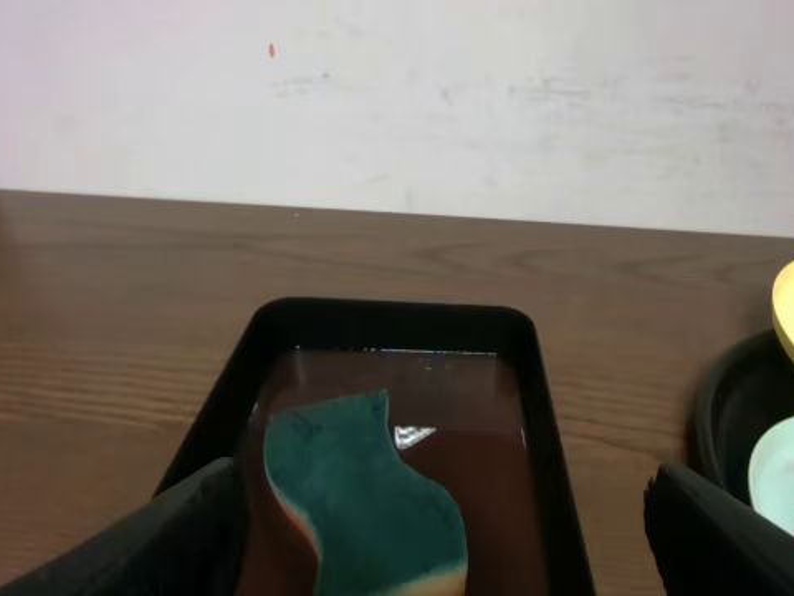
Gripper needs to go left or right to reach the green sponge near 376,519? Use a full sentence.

In the photo, the green sponge near 376,519 is found to the left of the gripper.

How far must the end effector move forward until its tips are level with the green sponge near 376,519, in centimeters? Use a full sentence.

Along the tool axis, the green sponge near 376,519 sits beyond the tool tip by 10.2 cm.

